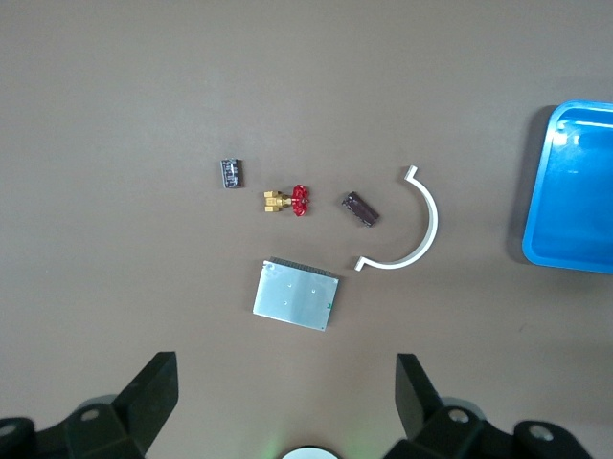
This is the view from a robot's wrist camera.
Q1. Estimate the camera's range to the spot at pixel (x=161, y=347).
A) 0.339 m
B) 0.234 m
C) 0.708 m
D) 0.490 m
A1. C

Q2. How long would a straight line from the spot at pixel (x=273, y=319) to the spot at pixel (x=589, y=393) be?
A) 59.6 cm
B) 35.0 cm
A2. A

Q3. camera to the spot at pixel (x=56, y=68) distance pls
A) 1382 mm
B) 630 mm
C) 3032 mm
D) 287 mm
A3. B

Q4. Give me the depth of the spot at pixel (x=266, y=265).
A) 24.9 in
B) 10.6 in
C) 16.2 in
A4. A

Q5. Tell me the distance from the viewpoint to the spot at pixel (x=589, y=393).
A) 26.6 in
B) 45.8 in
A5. A

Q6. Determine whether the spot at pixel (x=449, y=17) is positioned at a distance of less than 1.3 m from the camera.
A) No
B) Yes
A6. B

